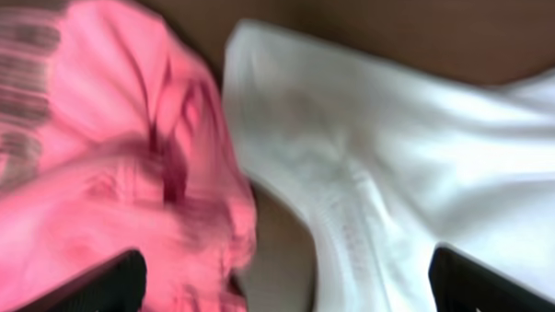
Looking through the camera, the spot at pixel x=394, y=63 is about 22.1 cm away.
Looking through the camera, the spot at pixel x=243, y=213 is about 19.1 cm away.
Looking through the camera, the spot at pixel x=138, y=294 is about 9.2 cm away.
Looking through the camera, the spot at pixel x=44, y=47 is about 17.5 cm away.
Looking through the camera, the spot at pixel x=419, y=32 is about 22.4 cm away.
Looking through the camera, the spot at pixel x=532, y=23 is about 22.5 cm away.
